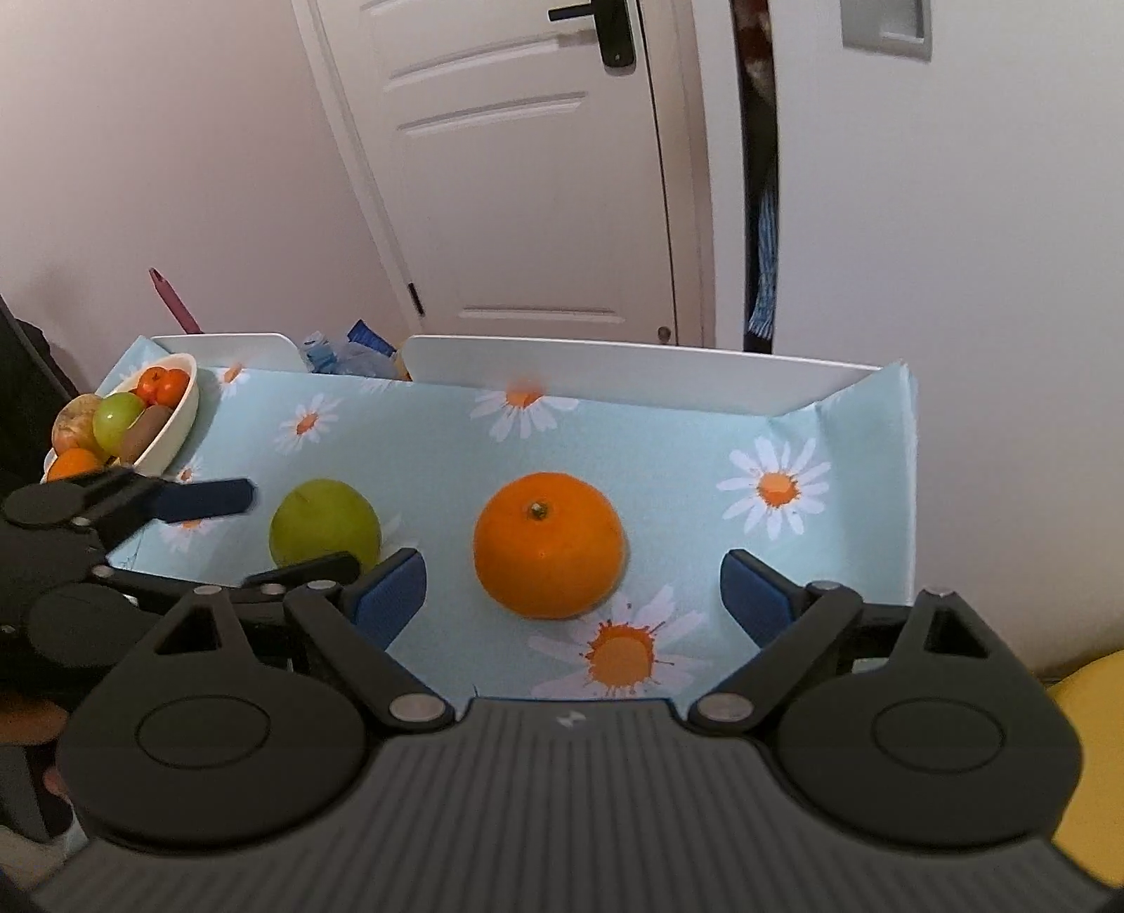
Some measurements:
### In a left-right mirrored copy of this photo, which side shows the light blue daisy cloth located at x=813, y=489, right or left?
left

### Which way should the light blue daisy cloth located at x=813, y=489 be pushed to move it toward the nearest side edge of the photo, left or right?
right

